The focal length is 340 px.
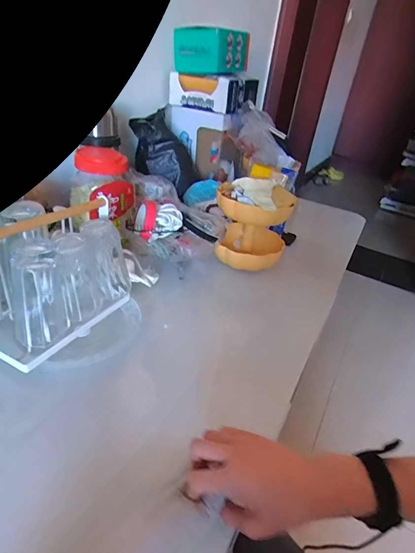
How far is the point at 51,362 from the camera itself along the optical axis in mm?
544

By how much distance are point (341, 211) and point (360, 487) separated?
1147mm

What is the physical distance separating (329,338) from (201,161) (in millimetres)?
1126

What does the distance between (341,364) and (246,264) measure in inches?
48.41

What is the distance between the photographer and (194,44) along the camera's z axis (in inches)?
41.54

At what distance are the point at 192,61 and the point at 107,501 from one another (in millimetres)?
1167

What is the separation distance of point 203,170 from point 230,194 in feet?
1.725

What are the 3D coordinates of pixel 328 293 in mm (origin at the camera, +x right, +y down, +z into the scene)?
(465, 67, 1324)

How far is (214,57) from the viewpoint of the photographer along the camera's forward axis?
1.029 m

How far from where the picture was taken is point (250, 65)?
1698 millimetres

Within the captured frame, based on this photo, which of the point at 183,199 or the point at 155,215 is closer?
the point at 155,215

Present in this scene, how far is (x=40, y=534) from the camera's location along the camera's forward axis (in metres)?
0.406

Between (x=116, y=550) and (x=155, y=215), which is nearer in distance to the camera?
(x=116, y=550)

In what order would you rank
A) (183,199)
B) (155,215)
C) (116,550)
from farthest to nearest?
(183,199) → (155,215) → (116,550)

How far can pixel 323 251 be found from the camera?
1.208m

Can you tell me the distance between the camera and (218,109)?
1068 mm

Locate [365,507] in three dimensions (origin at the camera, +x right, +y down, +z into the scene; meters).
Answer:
(0.144, 0.210, 0.311)

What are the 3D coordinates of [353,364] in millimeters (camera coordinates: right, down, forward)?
(751, 452, 1767)

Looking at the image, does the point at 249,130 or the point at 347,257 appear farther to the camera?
the point at 347,257

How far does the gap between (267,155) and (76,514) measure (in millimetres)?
1000

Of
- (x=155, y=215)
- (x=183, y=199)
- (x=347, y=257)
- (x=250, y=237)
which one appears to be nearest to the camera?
(x=155, y=215)

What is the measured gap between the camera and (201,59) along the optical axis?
106.3 centimetres

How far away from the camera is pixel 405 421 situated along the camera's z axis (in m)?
1.632
